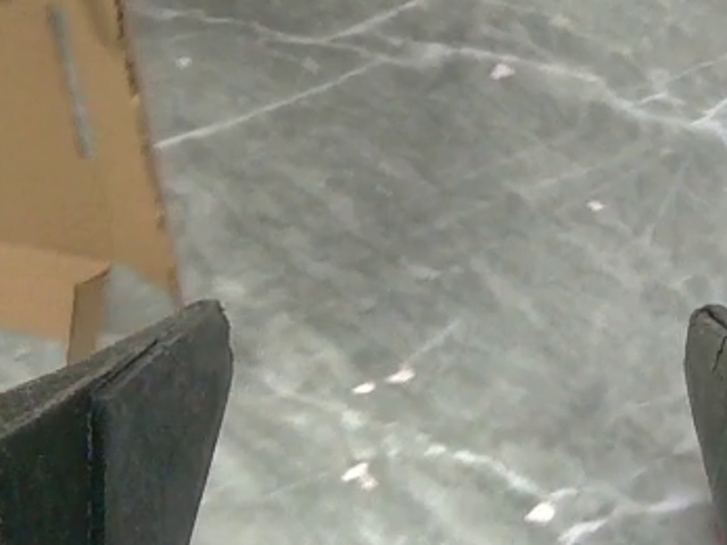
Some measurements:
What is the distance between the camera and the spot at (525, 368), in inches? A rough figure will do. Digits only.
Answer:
13
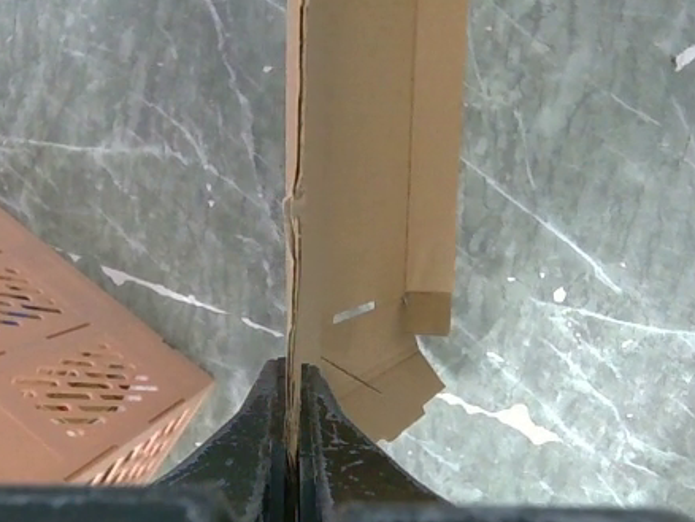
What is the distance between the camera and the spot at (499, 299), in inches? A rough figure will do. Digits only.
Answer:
15
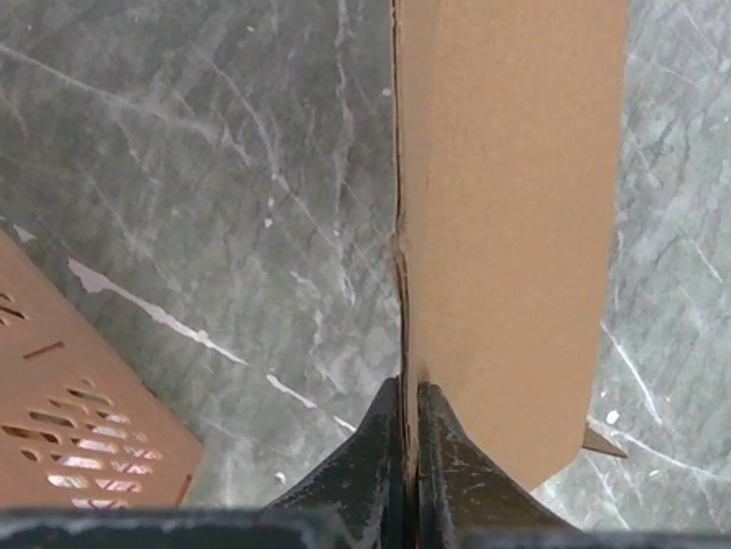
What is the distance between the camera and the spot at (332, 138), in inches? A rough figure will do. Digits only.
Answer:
14
